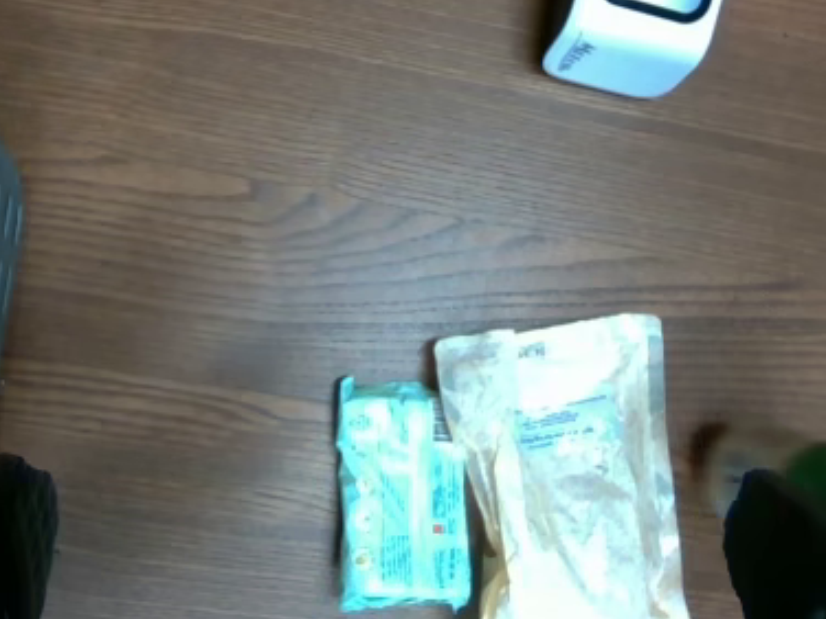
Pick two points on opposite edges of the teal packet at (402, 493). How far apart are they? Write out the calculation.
Physical size ≈ 6.9 cm
Edges: (340, 495), (463, 492)
Size in pixels = √((463 - 340)² + (495 - 492)²) = 123 px
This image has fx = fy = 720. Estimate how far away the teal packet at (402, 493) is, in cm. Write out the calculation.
Distance = focal length · physical size / size in pixels = 720 · 6.9 / 123 = 40.4 cm
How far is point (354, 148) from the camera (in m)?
0.445
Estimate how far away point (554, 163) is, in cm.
46.6
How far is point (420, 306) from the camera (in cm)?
43.7
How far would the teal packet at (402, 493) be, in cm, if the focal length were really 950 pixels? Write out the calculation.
Distance = focal length · physical size / size in pixels = 950 · 6.9 / 123 = 53.3 cm
